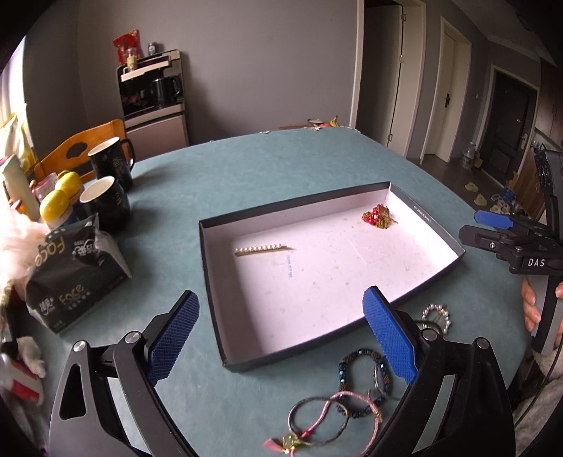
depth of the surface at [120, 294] 8.1 inches.
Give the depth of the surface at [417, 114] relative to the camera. 69.0 inches.
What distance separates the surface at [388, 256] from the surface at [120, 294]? 13.4 inches.
